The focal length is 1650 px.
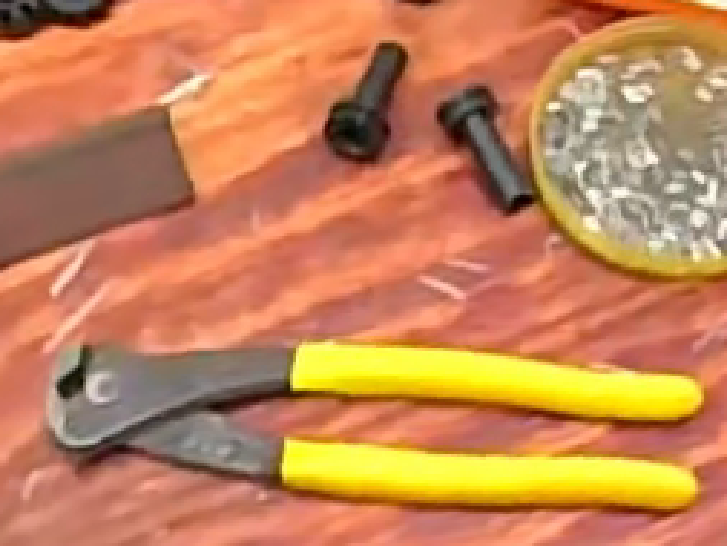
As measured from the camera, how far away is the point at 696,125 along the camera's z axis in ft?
1.580

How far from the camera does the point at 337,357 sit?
17.38 inches

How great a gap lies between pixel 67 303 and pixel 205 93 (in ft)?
0.256

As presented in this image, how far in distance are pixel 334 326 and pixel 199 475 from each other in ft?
0.183

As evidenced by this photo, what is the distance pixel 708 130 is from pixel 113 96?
6.89 inches

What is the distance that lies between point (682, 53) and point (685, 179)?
45mm

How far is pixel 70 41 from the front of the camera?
0.511 meters

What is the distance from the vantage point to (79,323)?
0.459m

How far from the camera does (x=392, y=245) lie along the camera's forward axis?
0.471 metres

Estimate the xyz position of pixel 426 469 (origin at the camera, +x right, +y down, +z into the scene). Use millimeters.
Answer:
(16, 51, 426)

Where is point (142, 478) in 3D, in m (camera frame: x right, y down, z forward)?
(-0.056, 0.054, 0.439)

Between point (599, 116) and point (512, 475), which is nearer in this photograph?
point (512, 475)

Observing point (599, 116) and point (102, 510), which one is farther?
point (599, 116)

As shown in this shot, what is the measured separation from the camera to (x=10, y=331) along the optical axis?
18.33 inches

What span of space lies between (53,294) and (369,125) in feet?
0.325

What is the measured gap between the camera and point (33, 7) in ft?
1.664

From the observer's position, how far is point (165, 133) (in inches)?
18.63

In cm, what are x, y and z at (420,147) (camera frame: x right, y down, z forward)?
(1.7, -3.7, 49.0)

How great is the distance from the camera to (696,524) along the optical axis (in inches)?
16.71

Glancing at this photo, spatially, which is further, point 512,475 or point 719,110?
point 719,110

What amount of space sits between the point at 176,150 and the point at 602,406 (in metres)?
0.142
